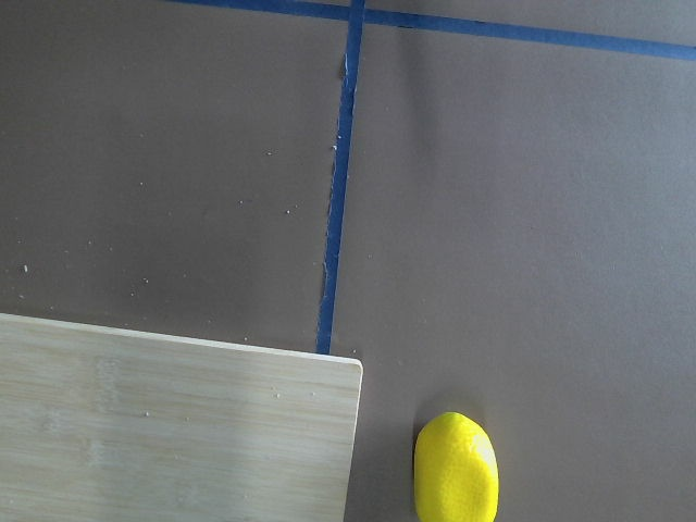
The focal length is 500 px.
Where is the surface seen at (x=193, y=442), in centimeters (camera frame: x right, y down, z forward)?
(-10.8, 12.6, 34.7)

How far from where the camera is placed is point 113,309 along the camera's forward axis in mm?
358

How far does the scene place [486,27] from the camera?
36.3 centimetres

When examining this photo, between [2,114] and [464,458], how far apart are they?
1.300 feet

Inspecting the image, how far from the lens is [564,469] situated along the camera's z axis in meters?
0.37

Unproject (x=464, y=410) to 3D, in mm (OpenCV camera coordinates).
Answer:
(84, 109, 364)

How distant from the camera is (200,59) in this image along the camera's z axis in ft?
1.18

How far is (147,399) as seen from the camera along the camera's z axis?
1.131 ft

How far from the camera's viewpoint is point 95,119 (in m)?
0.36

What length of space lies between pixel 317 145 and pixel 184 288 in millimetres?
140

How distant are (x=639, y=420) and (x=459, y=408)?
0.439ft

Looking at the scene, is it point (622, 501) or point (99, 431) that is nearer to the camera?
point (99, 431)

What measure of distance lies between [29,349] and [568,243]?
385 millimetres

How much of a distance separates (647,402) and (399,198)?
236 millimetres

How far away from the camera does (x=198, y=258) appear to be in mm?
359

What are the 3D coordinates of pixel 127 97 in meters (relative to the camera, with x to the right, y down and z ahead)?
(-0.158, -0.115, 0.358)

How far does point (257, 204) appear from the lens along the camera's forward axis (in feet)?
1.18

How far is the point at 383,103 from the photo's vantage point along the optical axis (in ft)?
1.19

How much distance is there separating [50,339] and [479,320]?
299 millimetres
